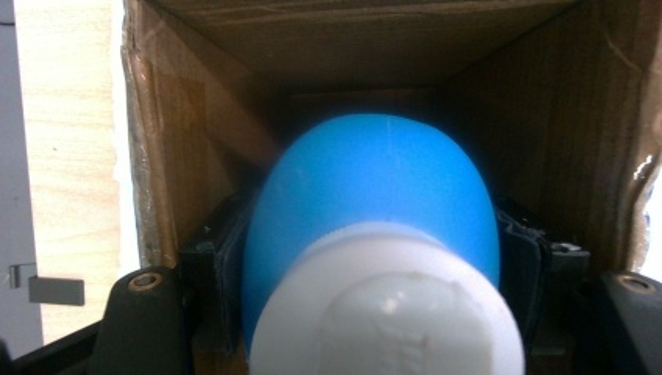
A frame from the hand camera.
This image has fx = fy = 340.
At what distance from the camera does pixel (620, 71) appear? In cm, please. 7.2
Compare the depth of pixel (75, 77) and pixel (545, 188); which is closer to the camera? pixel (545, 188)
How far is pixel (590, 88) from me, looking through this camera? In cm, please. 8.1
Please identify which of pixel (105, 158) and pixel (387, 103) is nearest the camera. pixel (387, 103)
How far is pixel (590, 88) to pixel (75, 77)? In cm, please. 31.2
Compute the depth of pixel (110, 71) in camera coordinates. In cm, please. 24.8
